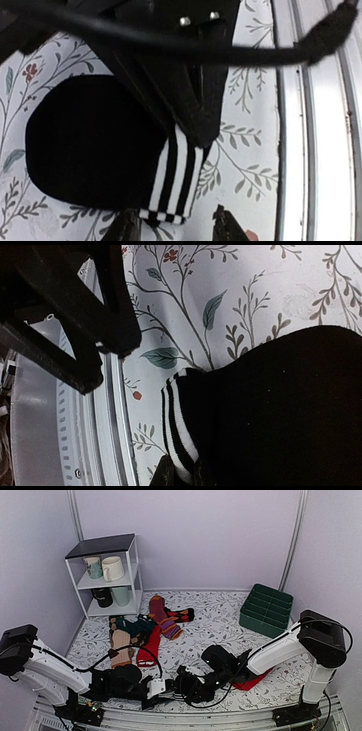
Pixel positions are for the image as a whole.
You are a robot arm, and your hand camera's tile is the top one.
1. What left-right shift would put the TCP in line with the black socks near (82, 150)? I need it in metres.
Left 0.056 m.
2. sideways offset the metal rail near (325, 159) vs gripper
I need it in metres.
Right 0.084 m.
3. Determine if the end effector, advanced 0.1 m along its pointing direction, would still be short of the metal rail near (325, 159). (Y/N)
N.
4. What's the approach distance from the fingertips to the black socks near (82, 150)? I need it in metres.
Approximately 0.065 m.
